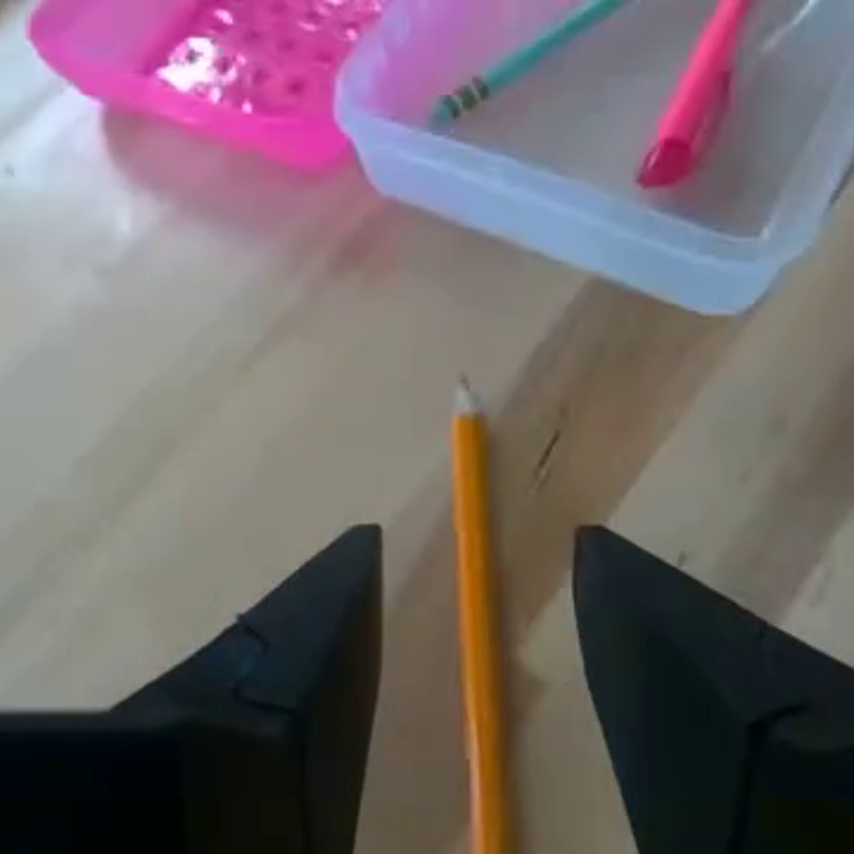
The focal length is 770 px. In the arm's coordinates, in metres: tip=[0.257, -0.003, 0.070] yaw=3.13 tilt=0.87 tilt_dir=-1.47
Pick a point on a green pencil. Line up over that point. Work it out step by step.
Green pencil: pixel (520, 55)
Going straight down, the gripper lands at: (506, 683)
Gap right in the picture ≈ 0.017 m
Gap up in the picture ≈ 0.203 m
Picture right, in the arm's axes = (cos(yaw), sin(yaw)) = (cos(3.13), sin(3.13)) = (-1.000, 0.012)
Picture up, in the arm's axes = (-sin(yaw), cos(yaw)) = (-0.012, -1.000)
Move = gap right × picture right + gap up × picture up = 0.017 × (-1.000, 0.012) + 0.203 × (-0.012, -1.000) = (-0.019, -0.203) m
Target = tip + move = (0.257, -0.003) + (-0.019, -0.203) = (0.238, -0.206) m
Distance to move = √((-0.019)² + (-0.203)²) = 0.204 m
Lined up already (within 0.02 m)? 0.204 ≥ 0.02, so no
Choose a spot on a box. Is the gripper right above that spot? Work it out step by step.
Box: pixel (627, 143)
Going straight down, the gripper lands at: (506, 683)
Gap right in the picture ≈ 0.048 m
Gap up in the picture ≈ 0.165 m
Picture right, in the arm's axes = (cos(yaw), sin(yaw)) = (cos(3.13), sin(3.13)) = (-1.000, 0.012)
Picture up, in the arm's axes = (-sin(yaw), cos(yaw)) = (-0.012, -1.000)
Move = gap right × picture right + gap up × picture up = 0.048 × (-1.000, 0.012) + 0.165 × (-0.012, -1.000) = (-0.050, -0.164) m
Target = tip + move = (0.257, -0.003) + (-0.050, -0.164) = (0.207, -0.167) m
Distance to move = √((-0.050)² + (-0.164)²) = 0.171 m
Lined up (within 0.02 m)? 0.171 ≥ 0.02, so no
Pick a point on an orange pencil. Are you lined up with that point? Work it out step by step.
Orange pencil: pixel (475, 591)
Going straight down, the gripper lands at: (506, 683)
Gap right in the picture ≈ -0.006 m
Gap up in the picture ≈ 0.022 m
Picture right, in the arm's axes = (cos(yaw), sin(yaw)) = (cos(3.13), sin(3.13)) = (-1.000, 0.012)
Picture up, in the arm's axes = (-sin(yaw), cos(yaw)) = (-0.012, -1.000)
Move = gap right × picture right + gap up × picture up = -0.006 × (-1.000, 0.012) + 0.022 × (-0.012, -1.000) = (0.006, -0.022) m
Target = tip + move = (0.257, -0.003) + (0.006, -0.022) = (0.263, -0.025) m
Distance to move = √(0.006² + (-0.022)²) = 0.023 m
Lined up (within 0.02 m)? 0.023 ≥ 0.02, so no
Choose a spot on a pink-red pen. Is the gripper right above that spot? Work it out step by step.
Pink-red pen: pixel (696, 96)
Going straight down, the gripper lands at: (506, 683)
Gap right in the picture ≈ 0.069 m
Gap up in the picture ≈ 0.170 m
Picture right, in the arm's axes = (cos(yaw), sin(yaw)) = (cos(3.13), sin(3.13)) = (-1.000, 0.012)
Picture up, in the arm's axes = (-sin(yaw), cos(yaw)) = (-0.012, -1.000)
Move = gap right × picture right + gap up × picture up = 0.069 × (-1.000, 0.012) + 0.170 × (-0.012, -1.000) = (-0.071, -0.169) m
Target = tip + move = (0.257, -0.003) + (-0.071, -0.169) = (0.186, -0.172) m
Distance to move = √((-0.071)² + (-0.169)²) = 0.183 m
Lined up (within 0.02 m)? 0.183 ≥ 0.02, so no
